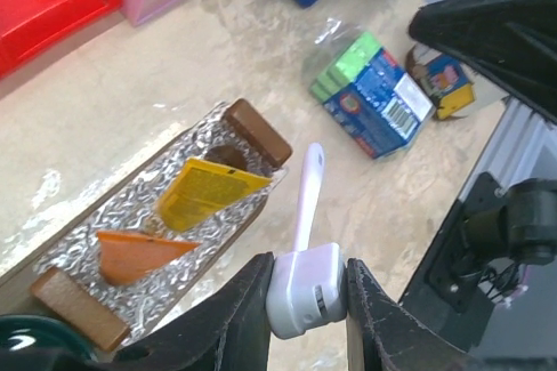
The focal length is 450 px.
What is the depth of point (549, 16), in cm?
16.0
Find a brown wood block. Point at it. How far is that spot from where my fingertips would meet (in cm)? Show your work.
Where the fingertips would meet: at (309, 264), depth ≈ 14.8 cm
Brown wood block: at (54, 289), depth ≈ 24.8 cm
Ahead = object depth − fingertip depth = 24.8 − 14.8 = 10.0 cm
Right of the fingertips ≈ -14.9 cm
Down from the fingertips ≈ 3.1 cm
Distance = √(ahead² + right² + down²) = √(10.0² + (-14.9)² + 3.1²) = 18.2 cm
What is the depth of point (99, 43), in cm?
39.6
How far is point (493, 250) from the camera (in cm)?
53.3
